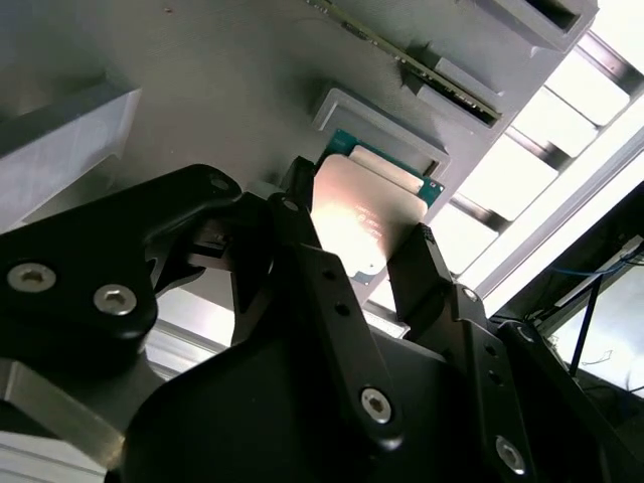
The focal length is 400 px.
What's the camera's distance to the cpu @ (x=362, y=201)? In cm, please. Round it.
14 cm
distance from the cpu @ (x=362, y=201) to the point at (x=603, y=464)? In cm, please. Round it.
10 cm
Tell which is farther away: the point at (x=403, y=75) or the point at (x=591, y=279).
the point at (x=591, y=279)
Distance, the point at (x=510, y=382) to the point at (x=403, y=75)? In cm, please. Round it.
12 cm
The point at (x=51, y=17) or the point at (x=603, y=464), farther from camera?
the point at (x=51, y=17)
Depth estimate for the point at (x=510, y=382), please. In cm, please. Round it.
9 cm
